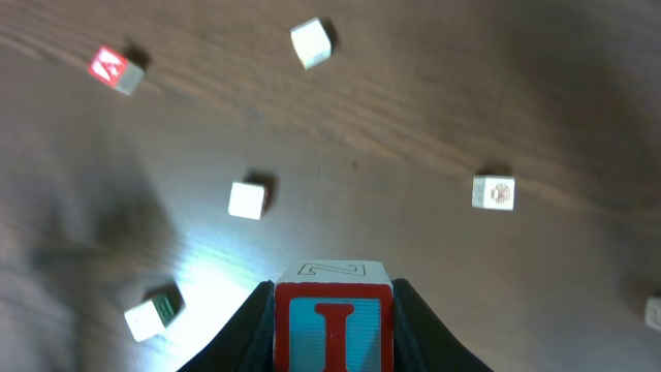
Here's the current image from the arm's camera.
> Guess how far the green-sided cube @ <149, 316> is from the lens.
About 327 mm.
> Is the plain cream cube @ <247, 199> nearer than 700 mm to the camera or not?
Yes.
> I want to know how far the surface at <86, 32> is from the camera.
About 350 mm.
